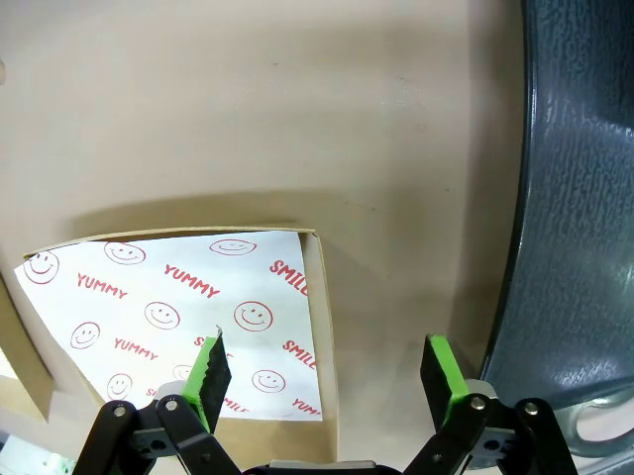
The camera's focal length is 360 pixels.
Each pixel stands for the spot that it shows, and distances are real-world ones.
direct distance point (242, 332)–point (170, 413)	0.078 m.
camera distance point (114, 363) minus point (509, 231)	0.023 m.
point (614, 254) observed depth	0.133 m.
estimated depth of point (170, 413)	0.085 m.
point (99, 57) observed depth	0.109 m.
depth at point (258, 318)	0.158 m.
